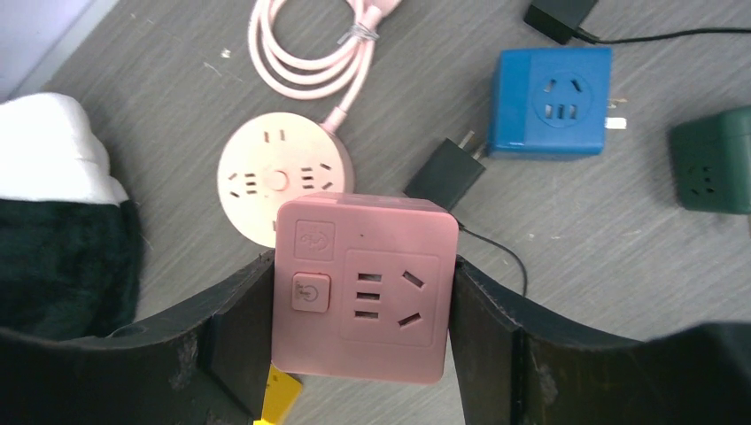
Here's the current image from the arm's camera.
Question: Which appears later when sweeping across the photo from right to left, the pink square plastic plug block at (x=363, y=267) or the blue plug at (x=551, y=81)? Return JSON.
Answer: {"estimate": "the pink square plastic plug block"}

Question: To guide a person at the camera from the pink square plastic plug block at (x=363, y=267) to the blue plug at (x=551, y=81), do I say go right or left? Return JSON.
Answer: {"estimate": "right"}

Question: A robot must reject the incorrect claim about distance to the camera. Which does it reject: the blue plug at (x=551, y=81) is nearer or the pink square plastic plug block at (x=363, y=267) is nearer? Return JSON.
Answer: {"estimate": "the blue plug is nearer"}

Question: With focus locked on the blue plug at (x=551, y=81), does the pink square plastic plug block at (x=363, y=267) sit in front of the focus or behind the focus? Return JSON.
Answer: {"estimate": "in front of the focus"}

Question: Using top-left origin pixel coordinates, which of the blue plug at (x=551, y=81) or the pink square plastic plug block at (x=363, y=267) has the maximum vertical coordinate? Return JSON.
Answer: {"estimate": "the pink square plastic plug block"}

